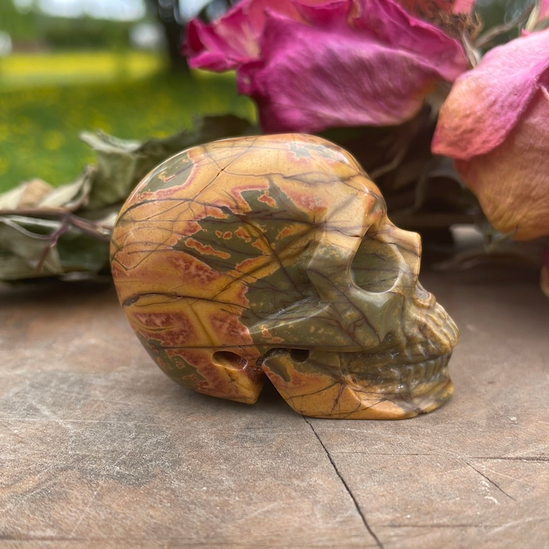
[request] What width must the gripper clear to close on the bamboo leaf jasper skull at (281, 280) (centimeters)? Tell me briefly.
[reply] Edge to edge, the bamboo leaf jasper skull at (281, 280) spans 3.8 centimetres.
